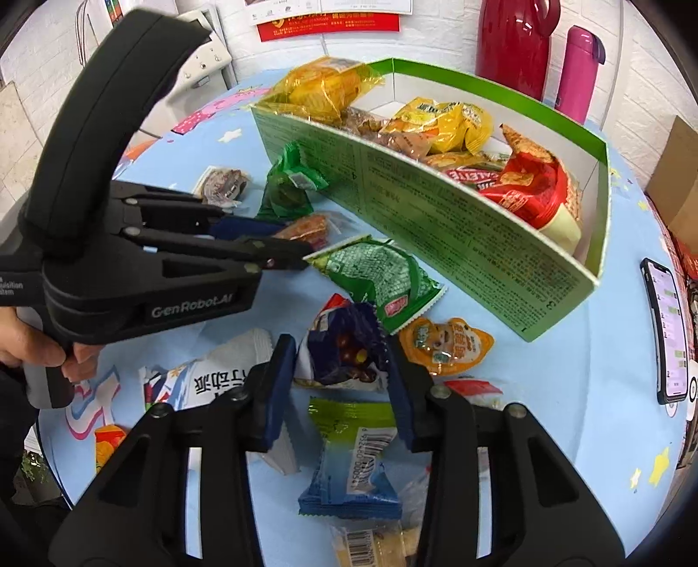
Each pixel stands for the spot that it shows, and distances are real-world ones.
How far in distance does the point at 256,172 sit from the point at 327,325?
208 millimetres

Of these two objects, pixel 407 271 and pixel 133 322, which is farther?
pixel 407 271

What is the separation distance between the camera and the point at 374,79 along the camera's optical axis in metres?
0.199

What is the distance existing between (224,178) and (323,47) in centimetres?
52.5

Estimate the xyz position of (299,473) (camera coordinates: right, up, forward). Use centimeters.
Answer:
(-1.9, -10.3, 11.0)

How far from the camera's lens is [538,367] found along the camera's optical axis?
118mm

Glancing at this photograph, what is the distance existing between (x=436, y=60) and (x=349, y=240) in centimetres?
52.8

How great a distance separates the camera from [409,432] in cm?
6.5

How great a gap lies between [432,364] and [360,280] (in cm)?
5.7

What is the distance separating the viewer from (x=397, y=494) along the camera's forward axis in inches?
3.56

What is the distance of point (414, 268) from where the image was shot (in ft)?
0.433

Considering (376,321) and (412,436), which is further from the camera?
(376,321)

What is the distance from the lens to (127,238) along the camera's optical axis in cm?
8.1

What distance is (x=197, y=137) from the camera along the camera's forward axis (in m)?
0.355

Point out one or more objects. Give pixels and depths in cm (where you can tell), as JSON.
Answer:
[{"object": "blue-green packet", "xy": [353, 462], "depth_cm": 9.0}, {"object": "phone", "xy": [667, 331]}, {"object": "dark blue snack packet", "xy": [344, 349], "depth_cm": 10.2}, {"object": "box", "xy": [436, 217], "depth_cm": 13.2}, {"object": "white bag", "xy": [217, 384], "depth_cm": 11.2}]

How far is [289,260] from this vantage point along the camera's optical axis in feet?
0.491

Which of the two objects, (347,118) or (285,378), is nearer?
(285,378)

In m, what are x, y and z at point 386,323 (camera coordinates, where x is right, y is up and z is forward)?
(0.024, -0.024, 0.129)
